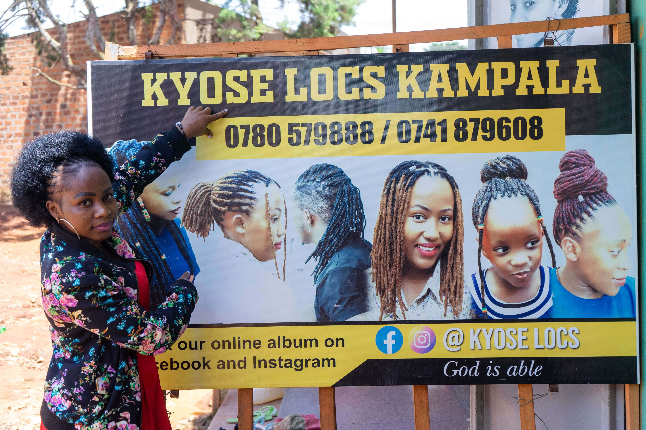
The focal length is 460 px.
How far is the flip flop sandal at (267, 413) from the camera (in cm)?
331.6
